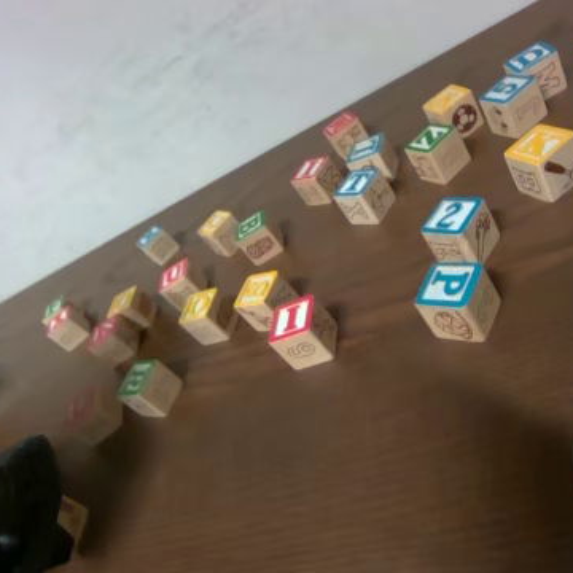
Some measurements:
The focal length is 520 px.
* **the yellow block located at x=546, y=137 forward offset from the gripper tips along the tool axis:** 240 mm.
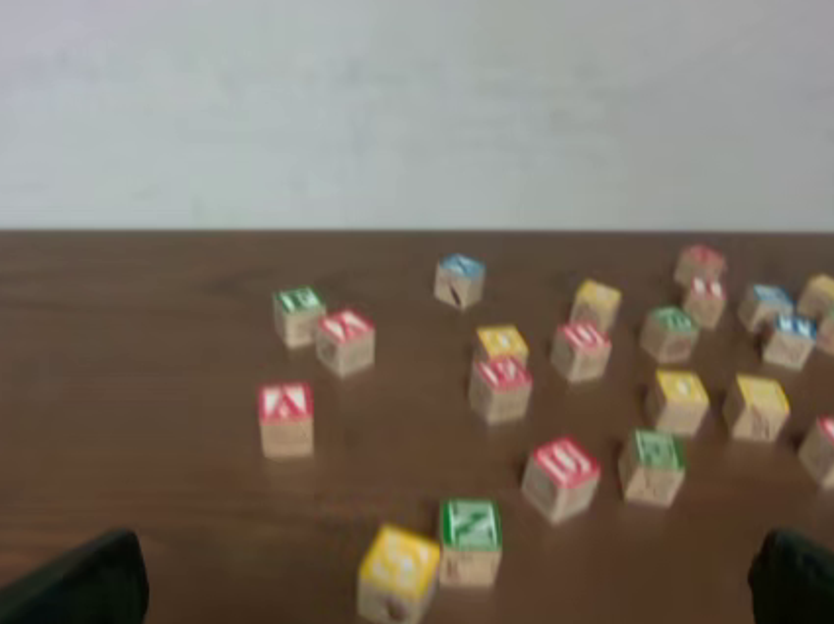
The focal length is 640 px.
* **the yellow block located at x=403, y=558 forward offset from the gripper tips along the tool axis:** 151 mm.
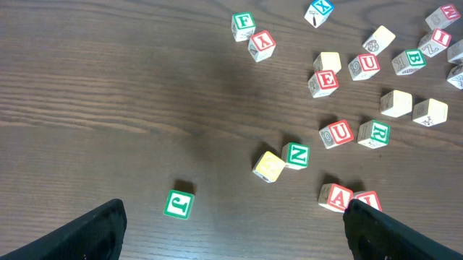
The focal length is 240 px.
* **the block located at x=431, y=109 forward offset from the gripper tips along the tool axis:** 263 mm.
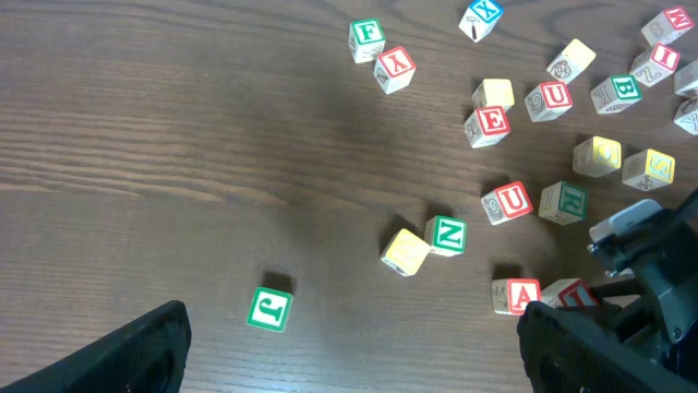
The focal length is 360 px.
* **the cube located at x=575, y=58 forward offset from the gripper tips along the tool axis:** 340 mm.
